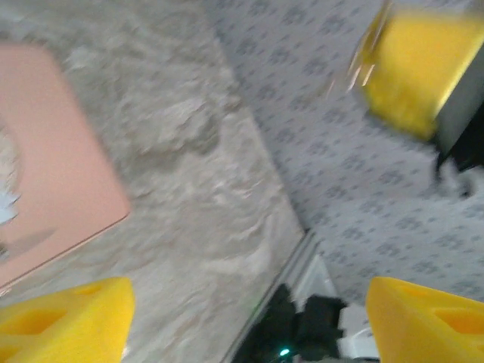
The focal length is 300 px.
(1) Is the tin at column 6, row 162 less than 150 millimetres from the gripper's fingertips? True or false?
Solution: False.
